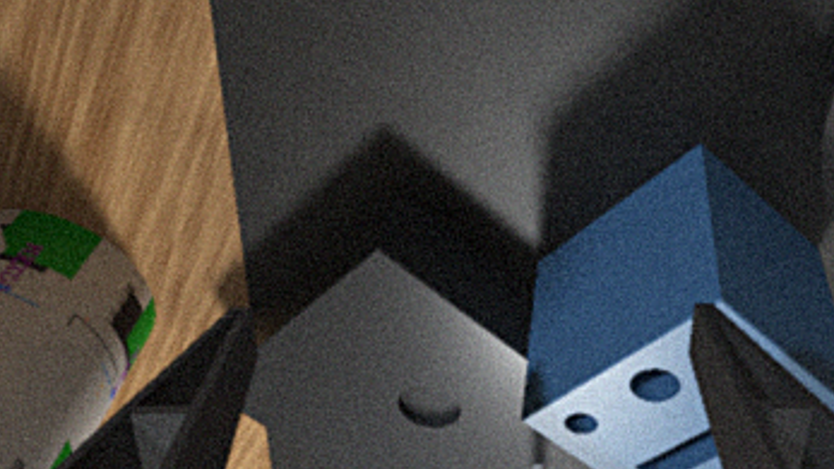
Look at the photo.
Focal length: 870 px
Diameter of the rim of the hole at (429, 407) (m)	0.02
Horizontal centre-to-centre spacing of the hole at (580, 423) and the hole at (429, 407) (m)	0.06
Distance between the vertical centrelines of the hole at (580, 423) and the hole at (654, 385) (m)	0.02
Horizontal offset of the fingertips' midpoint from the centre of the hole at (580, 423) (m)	0.07
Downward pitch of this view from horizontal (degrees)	48
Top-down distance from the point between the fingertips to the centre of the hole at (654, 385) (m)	0.07
